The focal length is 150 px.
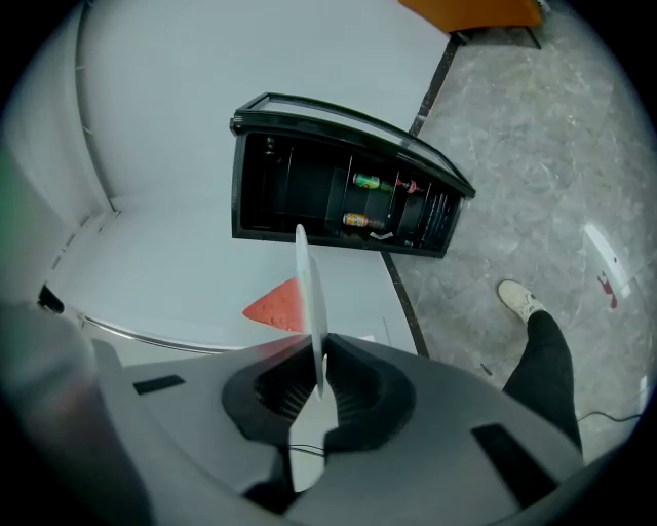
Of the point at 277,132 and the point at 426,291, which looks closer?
the point at 277,132

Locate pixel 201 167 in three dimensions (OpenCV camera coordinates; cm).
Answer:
(-88.8, -65.5, 81.7)

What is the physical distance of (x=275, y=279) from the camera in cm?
84.1

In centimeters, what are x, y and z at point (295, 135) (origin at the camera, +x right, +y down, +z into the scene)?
(-9.7, -37.1, 38.0)

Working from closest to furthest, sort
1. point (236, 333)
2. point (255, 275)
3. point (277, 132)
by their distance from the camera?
point (277, 132) → point (236, 333) → point (255, 275)

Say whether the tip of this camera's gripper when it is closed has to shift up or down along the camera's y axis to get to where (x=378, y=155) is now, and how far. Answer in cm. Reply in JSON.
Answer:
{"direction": "up", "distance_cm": 40.4}

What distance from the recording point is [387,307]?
0.915 meters

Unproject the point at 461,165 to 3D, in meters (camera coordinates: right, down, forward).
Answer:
(0.704, -0.501, 0.592)

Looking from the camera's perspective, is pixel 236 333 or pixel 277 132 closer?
pixel 277 132

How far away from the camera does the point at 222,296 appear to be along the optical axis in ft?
2.314

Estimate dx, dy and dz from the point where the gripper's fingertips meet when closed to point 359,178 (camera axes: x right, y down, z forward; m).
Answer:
(0.148, -0.419, 0.527)

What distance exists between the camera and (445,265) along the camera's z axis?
730 millimetres

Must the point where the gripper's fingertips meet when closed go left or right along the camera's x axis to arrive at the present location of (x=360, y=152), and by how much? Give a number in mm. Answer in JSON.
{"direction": "right", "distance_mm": 115}

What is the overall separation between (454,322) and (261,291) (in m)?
1.028

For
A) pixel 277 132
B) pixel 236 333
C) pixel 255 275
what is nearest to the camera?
pixel 277 132

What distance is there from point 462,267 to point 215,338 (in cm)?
125.4

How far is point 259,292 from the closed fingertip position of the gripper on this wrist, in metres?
0.765

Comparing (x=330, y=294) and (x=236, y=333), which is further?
(x=330, y=294)

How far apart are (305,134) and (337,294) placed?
2.532 feet

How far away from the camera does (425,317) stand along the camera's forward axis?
82.0cm

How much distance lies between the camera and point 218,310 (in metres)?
0.661

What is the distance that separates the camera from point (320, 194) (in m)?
0.737

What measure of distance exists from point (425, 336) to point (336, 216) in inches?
34.59

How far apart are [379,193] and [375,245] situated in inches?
11.17

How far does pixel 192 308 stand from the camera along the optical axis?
623mm

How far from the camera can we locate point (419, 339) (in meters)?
0.814

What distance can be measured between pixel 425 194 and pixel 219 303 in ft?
3.715
